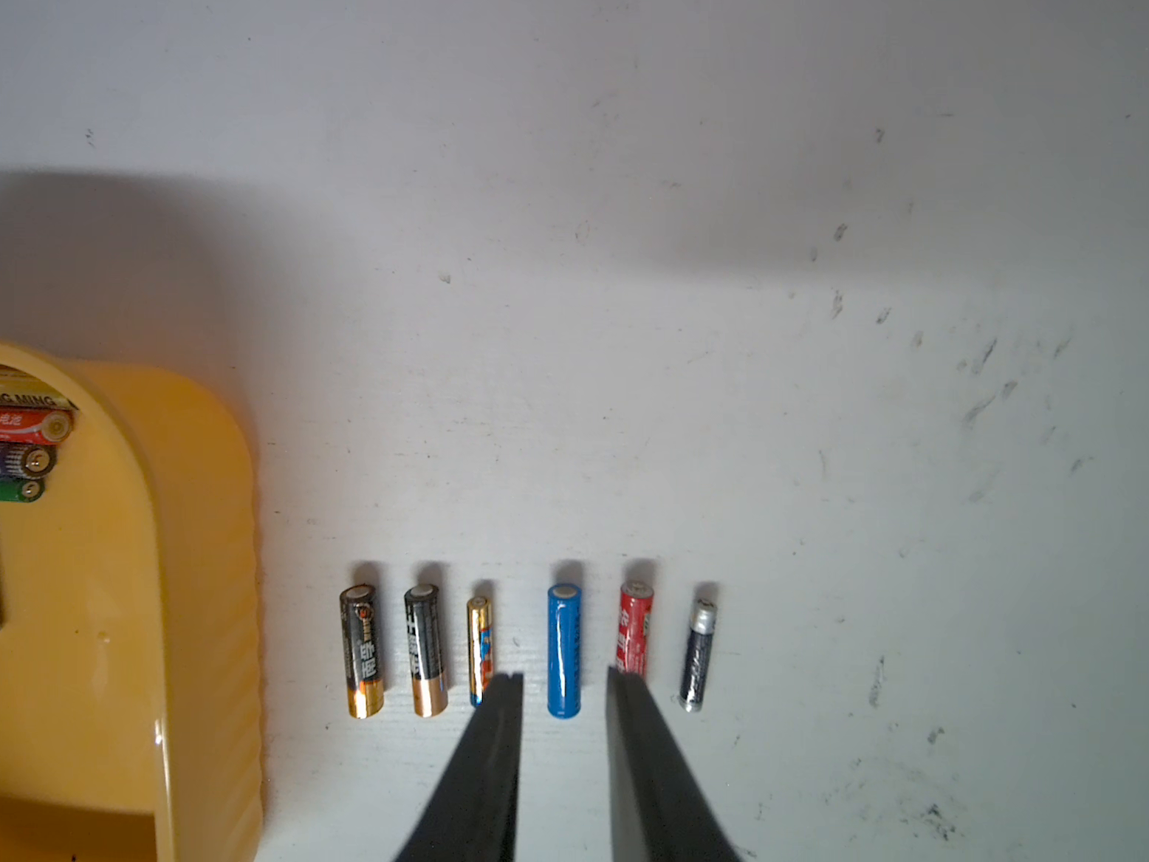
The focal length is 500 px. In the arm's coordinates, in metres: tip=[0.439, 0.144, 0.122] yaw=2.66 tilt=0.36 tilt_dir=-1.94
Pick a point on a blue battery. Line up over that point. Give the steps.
Blue battery: at (565, 595)
Going straight down, the gripper lands at: (568, 521)
Gap right in the image ≈ -0.001 m
Gap up in the image ≈ -0.026 m
Image right, in the arm's axes = (cos(yaw), sin(yaw)) = (cos(2.66), sin(2.66)) = (-0.886, 0.463)
Image up, in the arm's axes = (-sin(yaw), cos(yaw)) = (-0.463, -0.886)
Move = gap right * image right + gap up * image up = -0.001 * (-0.886, 0.463) + (-0.026) * (-0.463, -0.886) = (0.013, 0.023) m
Target = tip + move = (0.439, 0.144) + (0.013, 0.023) = (0.452, 0.167) m
Length of the move = sqrt(0.013^2 + 0.023^2) = 0.026 m
Already lined up (within 0.02 m)? 0.026 >= 0.02, so no
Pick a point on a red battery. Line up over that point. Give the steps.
Red battery: at (633, 623)
Going straight down, the gripper lands at: (568, 521)
Gap right in the image ≈ 0.026 m
Gap up in the image ≈ -0.034 m
Image right, in the arm's axes = (cos(yaw), sin(yaw)) = (cos(2.66), sin(2.66)) = (-0.886, 0.463)
Image up, in the arm's axes = (-sin(yaw), cos(yaw)) = (-0.463, -0.886)
Move = gap right * image right + gap up * image up = 0.026 * (-0.886, 0.463) + (-0.034) * (-0.463, -0.886) = (-0.007, 0.042) m
Target = tip + move = (0.439, 0.144) + (-0.007, 0.042) = (0.432, 0.186) m
Length of the move = sqrt((-0.007)^2 + 0.042^2) = 0.043 m
Already lined up (within 0.02 m)? 0.043 >= 0.02, so no
